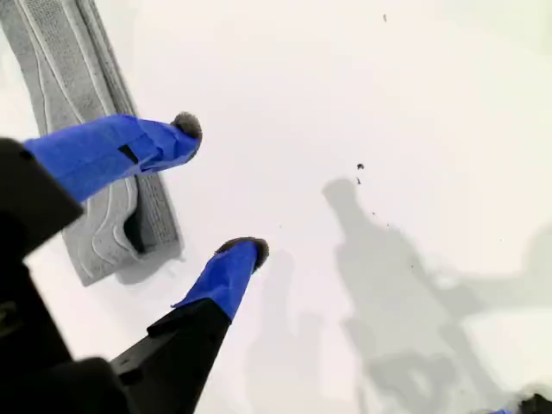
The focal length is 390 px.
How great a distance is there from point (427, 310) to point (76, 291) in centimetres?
29.8

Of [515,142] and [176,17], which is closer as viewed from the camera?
[515,142]

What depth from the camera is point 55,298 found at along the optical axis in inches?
14.48

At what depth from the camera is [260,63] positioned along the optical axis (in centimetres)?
22.5

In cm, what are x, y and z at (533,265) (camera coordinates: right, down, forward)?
(11.6, 2.7, 17.9)

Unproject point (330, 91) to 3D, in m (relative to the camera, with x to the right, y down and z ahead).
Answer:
(0.028, -0.062, 0.210)

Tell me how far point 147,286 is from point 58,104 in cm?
15.8

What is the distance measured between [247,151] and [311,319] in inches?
4.38

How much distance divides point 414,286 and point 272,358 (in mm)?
109

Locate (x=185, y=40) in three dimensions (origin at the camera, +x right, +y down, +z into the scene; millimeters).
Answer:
(-59, -105, 247)

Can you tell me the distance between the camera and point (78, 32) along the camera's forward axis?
0.28m

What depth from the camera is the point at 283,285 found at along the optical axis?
24.7 centimetres

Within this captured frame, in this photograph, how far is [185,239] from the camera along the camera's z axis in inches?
10.89

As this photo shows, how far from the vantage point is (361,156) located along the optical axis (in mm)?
209

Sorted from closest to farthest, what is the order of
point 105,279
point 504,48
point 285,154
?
point 504,48
point 285,154
point 105,279

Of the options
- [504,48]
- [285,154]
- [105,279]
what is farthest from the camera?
[105,279]

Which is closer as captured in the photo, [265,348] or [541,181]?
[541,181]

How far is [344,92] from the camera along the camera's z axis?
0.677 feet

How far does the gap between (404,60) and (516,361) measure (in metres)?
0.16

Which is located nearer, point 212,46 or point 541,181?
point 541,181

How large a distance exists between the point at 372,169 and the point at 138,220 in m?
0.17

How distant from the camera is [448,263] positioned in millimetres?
198

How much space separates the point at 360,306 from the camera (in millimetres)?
224
